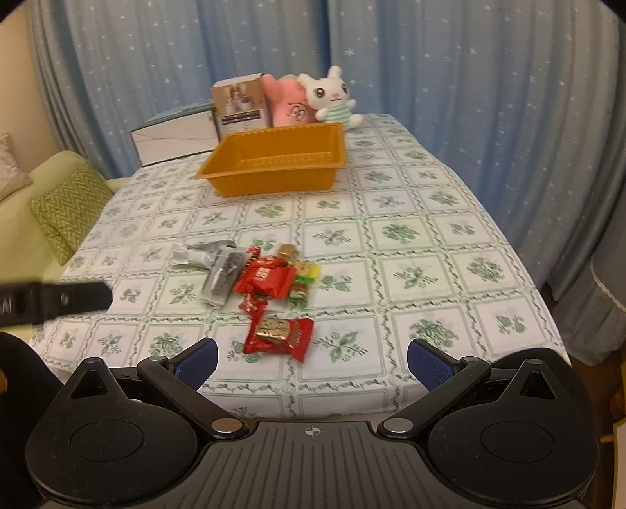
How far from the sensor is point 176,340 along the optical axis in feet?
1.043

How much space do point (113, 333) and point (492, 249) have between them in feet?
1.805

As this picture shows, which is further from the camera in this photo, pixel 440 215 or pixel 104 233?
pixel 104 233

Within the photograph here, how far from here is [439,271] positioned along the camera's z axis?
35.0 centimetres

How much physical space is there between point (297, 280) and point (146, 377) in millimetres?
278

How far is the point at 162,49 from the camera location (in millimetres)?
780

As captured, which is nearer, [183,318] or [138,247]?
[183,318]

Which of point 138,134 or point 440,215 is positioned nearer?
point 440,215

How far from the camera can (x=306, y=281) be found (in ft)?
1.148

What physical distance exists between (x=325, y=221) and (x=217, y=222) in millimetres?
187

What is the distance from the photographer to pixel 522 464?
36 millimetres

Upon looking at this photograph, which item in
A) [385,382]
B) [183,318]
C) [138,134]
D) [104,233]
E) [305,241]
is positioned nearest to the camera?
[385,382]

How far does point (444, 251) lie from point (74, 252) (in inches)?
57.04

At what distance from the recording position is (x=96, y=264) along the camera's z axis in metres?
0.442

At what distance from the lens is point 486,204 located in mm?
1032

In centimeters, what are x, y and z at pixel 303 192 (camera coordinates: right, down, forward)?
(-1.6, -14.2, 51.6)

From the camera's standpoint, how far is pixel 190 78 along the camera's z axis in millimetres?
879

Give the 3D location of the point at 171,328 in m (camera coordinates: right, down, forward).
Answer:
(-0.176, 0.072, 0.332)

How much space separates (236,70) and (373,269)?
0.944 m

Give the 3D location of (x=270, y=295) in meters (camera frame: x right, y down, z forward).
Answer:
(-0.048, 0.029, 0.337)

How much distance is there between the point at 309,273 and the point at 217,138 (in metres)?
0.569

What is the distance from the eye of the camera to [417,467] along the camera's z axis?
4.3 cm

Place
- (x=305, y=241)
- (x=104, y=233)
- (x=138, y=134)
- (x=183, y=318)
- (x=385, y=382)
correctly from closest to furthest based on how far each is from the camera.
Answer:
(x=385, y=382), (x=183, y=318), (x=305, y=241), (x=104, y=233), (x=138, y=134)
